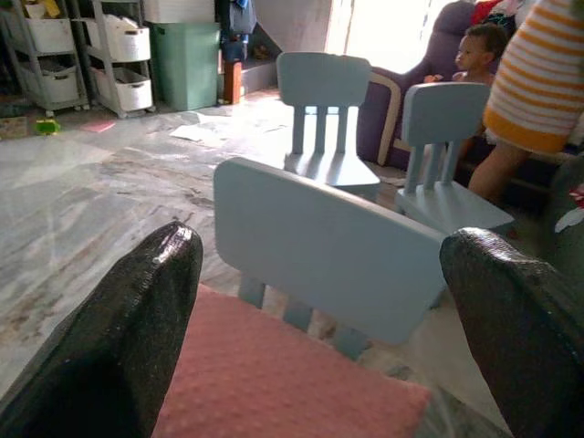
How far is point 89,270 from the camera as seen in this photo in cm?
120.5

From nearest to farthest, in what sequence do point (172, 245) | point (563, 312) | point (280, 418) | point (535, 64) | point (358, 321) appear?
point (563, 312) → point (172, 245) → point (280, 418) → point (358, 321) → point (535, 64)

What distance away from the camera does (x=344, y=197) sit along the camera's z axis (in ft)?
1.609

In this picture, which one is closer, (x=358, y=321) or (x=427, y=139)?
(x=358, y=321)

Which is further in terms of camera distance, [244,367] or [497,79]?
[497,79]

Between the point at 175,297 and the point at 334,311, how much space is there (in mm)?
494

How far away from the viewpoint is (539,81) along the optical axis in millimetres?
1171

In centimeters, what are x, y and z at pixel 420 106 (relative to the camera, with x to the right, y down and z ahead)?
(37.8, -32.3, 111.1)

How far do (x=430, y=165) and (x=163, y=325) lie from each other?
1.313 meters

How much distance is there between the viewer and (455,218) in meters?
1.176

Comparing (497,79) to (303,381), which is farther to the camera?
(497,79)

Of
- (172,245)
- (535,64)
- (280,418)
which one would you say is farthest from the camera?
(535,64)

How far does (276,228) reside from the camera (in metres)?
0.550

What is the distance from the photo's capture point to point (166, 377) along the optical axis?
8.0 cm

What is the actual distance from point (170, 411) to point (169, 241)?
1.391 feet

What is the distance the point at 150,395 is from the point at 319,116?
1.400 meters

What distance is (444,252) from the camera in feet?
0.344

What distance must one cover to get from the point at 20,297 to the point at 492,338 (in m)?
1.336

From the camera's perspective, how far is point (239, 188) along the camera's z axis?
56.0 cm

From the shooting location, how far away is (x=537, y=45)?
1.162 m

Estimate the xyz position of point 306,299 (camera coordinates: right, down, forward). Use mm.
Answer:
(19, 130, 572)

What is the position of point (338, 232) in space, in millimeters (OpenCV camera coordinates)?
(60, 24, 505)

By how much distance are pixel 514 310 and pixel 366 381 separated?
1.508 ft
